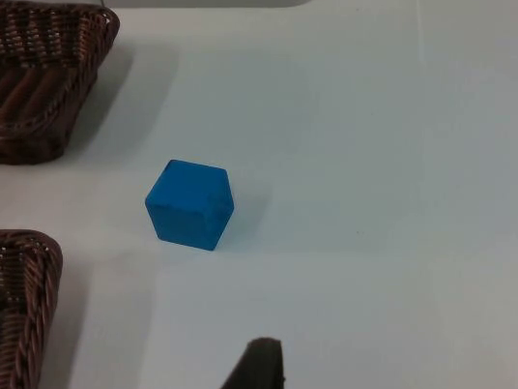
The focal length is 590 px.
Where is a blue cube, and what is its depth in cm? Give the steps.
Location: (189, 204)
Edges: (148, 196), (232, 212)
Size in the image = √((232 - 148)² + (212 - 196)²) = 86 px
True size ≈ 7.1 cm
Distance from the camera = focal length · true size / size in the image = 590 · 7.1 / 86 = 48.7 cm
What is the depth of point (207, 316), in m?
0.440
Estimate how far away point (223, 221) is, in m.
0.487
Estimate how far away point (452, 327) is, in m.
0.426
